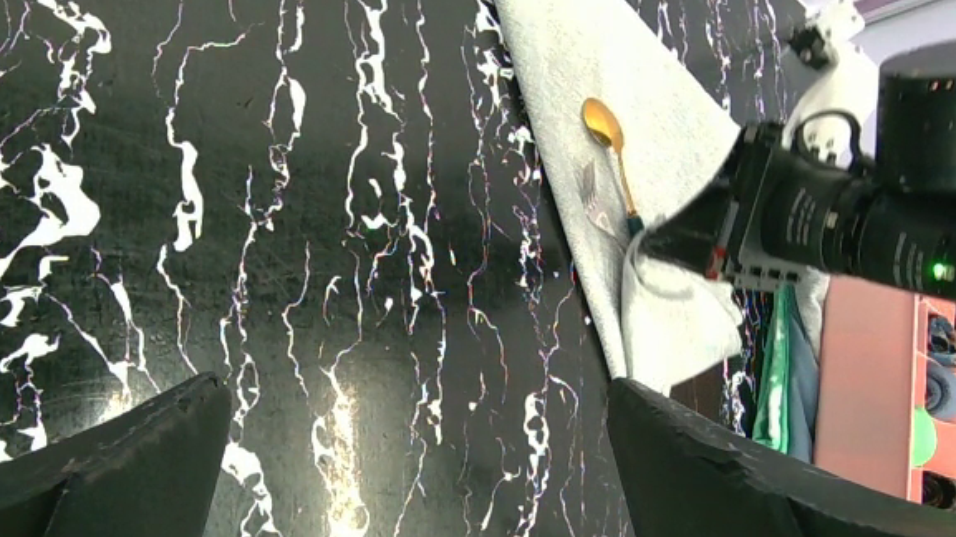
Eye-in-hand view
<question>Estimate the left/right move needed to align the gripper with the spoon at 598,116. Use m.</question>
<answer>0.135 meters right.</answer>
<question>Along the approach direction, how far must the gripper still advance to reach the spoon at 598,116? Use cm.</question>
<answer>36.8 centimeters.</answer>
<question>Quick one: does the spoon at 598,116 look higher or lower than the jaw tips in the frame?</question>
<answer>Higher.</answer>
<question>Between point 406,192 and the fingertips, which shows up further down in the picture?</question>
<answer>The fingertips.</answer>
